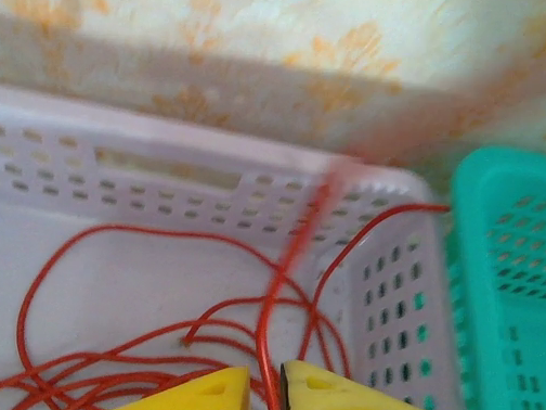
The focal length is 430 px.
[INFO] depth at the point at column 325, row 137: 0.24 m
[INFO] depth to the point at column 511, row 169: 0.20 m
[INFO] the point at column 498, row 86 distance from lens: 0.21 m
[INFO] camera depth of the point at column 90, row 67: 0.22 m
